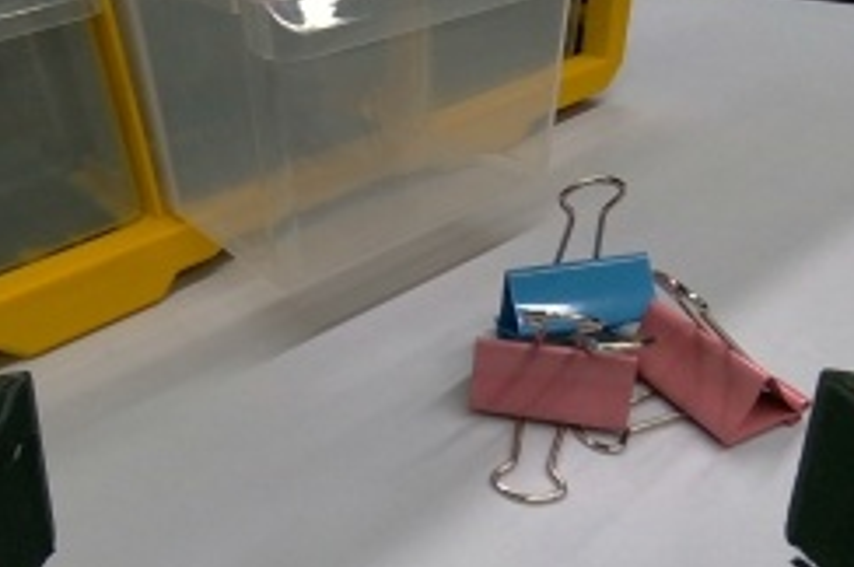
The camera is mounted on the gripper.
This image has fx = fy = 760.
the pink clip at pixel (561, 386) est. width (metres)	0.021
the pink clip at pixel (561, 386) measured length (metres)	0.040
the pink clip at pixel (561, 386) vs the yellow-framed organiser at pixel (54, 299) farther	yellow-framed organiser
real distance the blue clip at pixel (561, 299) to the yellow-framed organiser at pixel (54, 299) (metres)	0.157
